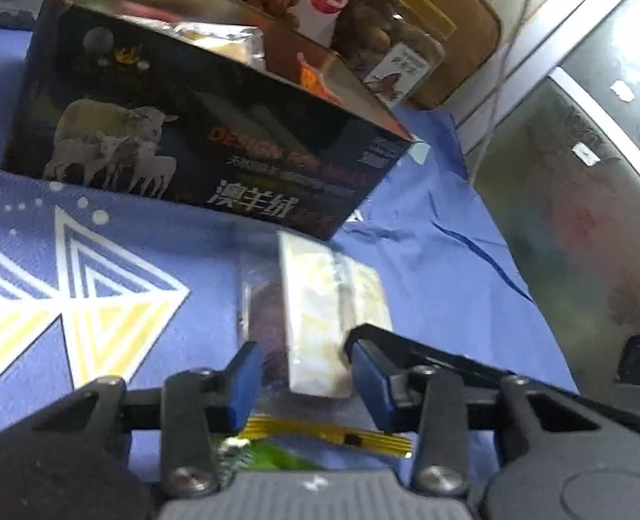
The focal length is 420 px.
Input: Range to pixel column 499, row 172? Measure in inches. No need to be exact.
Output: It's 25 in away.
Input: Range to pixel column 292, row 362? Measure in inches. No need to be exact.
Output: It's 6 in away.
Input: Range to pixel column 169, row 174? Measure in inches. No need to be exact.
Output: It's 7 in away.
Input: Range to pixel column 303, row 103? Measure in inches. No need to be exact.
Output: It's 7 in away.
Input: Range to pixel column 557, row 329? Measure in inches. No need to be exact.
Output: It's 22 in away.
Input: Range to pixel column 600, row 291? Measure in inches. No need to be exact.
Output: It's 20 in away.
